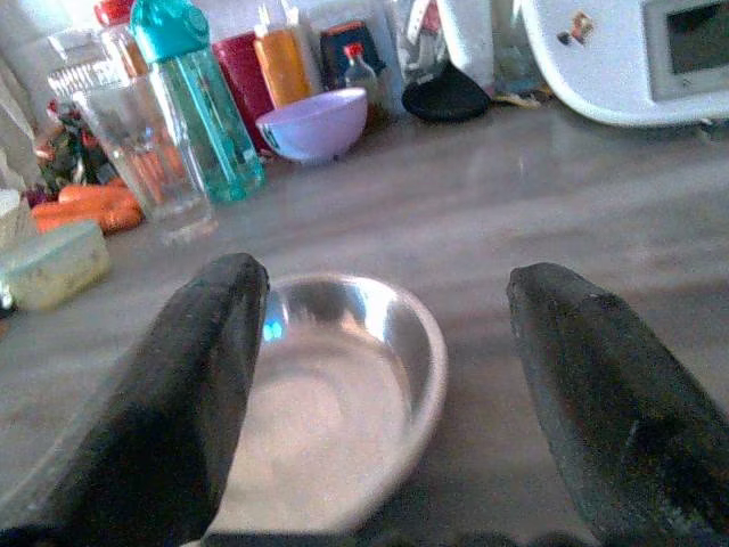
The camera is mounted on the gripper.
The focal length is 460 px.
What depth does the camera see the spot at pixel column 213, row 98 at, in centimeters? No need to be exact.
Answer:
Looks like 45 cm.
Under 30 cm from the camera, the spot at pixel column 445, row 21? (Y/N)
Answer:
N
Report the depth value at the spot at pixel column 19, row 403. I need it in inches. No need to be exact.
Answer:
I'd say 10 in.
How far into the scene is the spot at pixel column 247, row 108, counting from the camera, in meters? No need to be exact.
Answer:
Roughly 0.59 m from the viewpoint.
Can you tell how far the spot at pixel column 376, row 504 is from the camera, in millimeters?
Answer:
It's about 125 mm away.
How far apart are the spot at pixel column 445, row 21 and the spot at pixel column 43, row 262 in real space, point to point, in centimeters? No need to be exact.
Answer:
~46 cm
